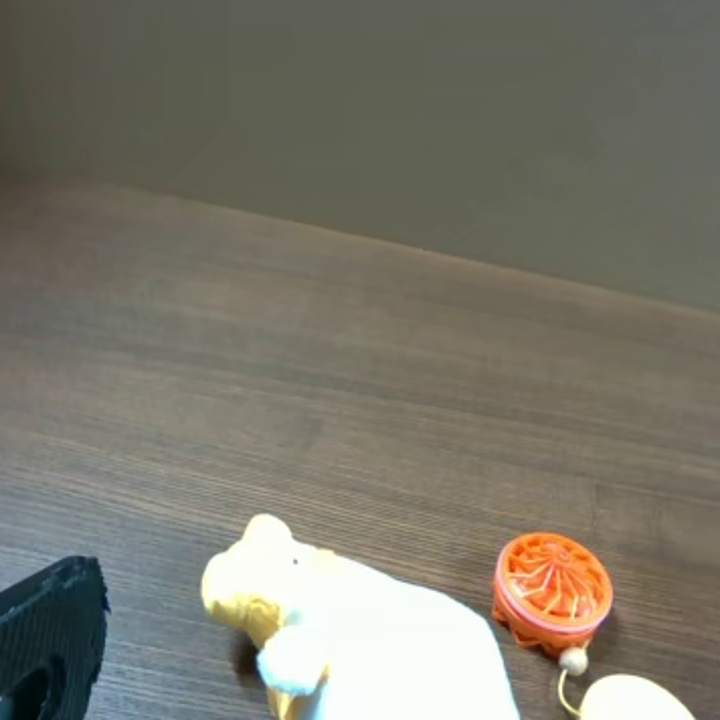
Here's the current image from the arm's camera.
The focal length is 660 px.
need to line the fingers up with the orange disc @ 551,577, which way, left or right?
right
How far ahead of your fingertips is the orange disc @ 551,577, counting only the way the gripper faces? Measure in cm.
15 cm
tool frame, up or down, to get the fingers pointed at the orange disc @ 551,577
down
